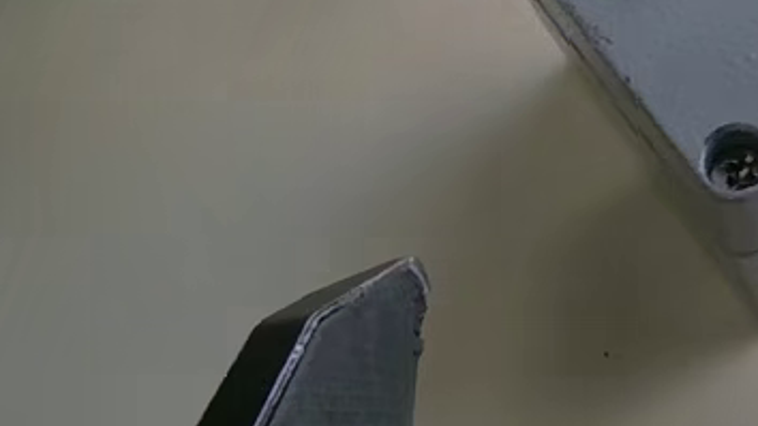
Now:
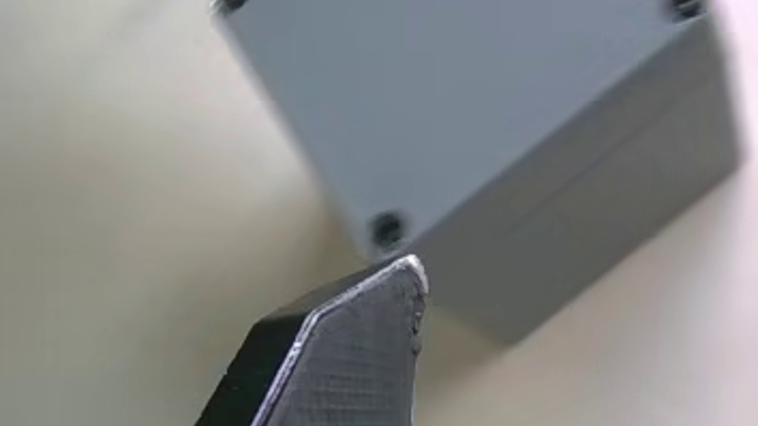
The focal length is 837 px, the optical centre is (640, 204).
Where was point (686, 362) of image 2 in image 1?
out of view
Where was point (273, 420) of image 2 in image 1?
on the gripper
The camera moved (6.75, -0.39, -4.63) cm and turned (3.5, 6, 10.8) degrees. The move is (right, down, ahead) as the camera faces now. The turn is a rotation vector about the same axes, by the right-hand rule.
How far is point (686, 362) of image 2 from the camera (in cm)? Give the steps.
Match in image 1: out of view, so can't triangulate
Depth by eye ≈ 17.1 cm
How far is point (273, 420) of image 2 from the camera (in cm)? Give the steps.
Match in image 1: it moves with the camera, so can't triangulate
Depth by eye ≈ 6.6 cm
